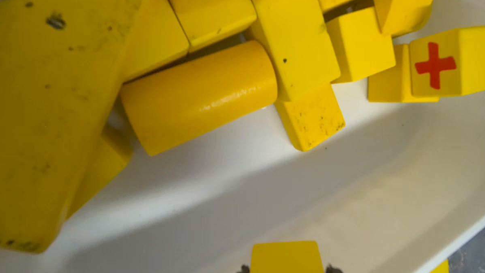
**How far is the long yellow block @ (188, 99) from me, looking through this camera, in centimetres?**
It's about 10.9 cm away.

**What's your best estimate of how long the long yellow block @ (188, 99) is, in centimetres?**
Somewhere around 6.0 cm.

